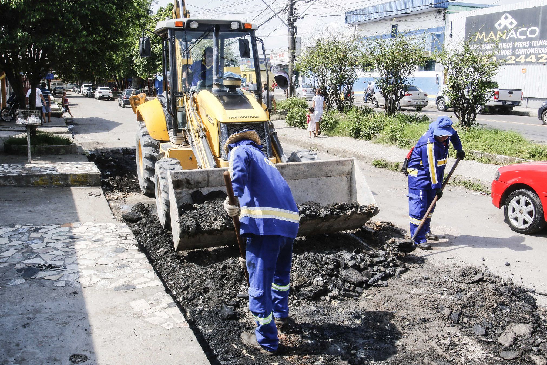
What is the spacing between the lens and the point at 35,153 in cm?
1174

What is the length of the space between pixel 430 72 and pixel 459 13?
4979 mm

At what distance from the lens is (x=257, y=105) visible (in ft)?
21.8

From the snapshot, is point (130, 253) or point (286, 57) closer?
point (130, 253)

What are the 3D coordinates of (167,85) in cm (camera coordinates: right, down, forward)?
(-185, -169, 785)

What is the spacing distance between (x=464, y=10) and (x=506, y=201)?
3627cm

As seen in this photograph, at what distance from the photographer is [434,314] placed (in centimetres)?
445

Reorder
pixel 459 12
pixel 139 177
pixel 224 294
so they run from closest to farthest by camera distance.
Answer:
pixel 224 294
pixel 139 177
pixel 459 12

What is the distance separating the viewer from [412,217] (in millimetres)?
6290

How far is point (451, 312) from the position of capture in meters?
4.41

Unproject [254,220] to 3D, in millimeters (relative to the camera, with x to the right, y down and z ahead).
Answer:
(-153, 307, 3654)

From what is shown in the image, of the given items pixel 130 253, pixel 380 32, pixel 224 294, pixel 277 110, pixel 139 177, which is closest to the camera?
pixel 224 294

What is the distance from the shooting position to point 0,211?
6871mm

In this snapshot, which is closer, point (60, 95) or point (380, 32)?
point (380, 32)

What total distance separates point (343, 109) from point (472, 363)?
51.5 ft

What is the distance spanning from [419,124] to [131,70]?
1543 inches

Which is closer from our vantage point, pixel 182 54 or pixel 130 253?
pixel 130 253

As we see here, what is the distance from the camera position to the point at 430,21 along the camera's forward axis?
37.2 metres

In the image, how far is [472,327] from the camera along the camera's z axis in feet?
13.7

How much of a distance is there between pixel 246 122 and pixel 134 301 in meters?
2.98

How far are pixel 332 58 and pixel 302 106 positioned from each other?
4372 millimetres

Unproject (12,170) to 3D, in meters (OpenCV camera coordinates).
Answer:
(-5.16, -0.24, 8.89)

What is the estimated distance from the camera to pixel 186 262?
554 centimetres
